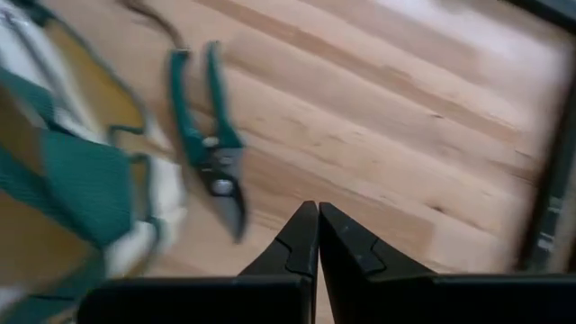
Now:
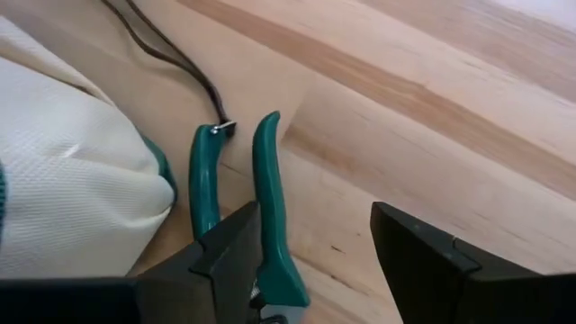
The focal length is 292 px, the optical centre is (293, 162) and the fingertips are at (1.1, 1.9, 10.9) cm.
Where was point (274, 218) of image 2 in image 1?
[220, 94]
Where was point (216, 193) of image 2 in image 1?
[187, 89]
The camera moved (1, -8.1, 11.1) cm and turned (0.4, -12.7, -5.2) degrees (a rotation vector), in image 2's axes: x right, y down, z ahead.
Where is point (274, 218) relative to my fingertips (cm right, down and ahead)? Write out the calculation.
Same point in image 1: (220, 94)
Lens distortion: small
With the camera's turn undone = (220, 94) rotated by (-0.4, 12.7, 5.2) degrees = (292, 95)
Disparity in y = 95 - 218 = -123 px
Pixels from centre = 95 - 162 = -67 px
Depth = (focal length * move down - pixels from centre * move ahead) / disparity = (292 * (-8.1) - (-67) * 11.1) / (-123) = (-2365.2 - (-743.7)) / (-123) = -1621.5 / (-123) = 13.2 cm
Right of the camera = (x - centre x) * depth / focal length = (274 - 293) * 13.2 / 292 = -0.9 cm
Down from the camera = (y - centre y) * depth / focal length = (218 - 162) * 13.2 / 292 = 2.5 cm
From the fingertips = (right, down, depth) - fingertips = (-0.9, 2.5, 13.2) - (1.1, 1.9, 10.9) = (-2.0, 0.6, 2.3) cm
Would the fingertips close on that exact spot? no
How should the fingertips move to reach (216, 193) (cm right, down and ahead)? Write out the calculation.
Same point in image 1: (187, 89)
Lens distortion: small
With the camera's turn undone = (187, 89) rotated by (-0.4, 12.7, 5.2) degrees = (262, 89)
Disparity in y = 89 - 193 = -104 px
Pixels from centre = 89 - 162 = -73 px
Depth = (focal length * move down - pixels from centre * move ahead) / disparity = (292 * (-8.1) - (-73) * 11.1) / (-104) = (-2365.2 - (-810.3)) / (-104) = -1554.9 / (-104) = 15.0 cm
Right of the camera = (x - centre x) * depth / focal length = (216 - 293) * 15.0 / 292 = -4.0 cm
Down from the camera = (y - centre y) * depth / focal length = (193 - 162) * 15.0 / 292 = 1.6 cm
From the fingertips = (right, down, depth) - fingertips = (-4.0, 1.6, 15.0) - (1.1, 1.9, 10.9) = (-5.1, -0.3, 4.1) cm
Would the fingertips close on that exact spot? no
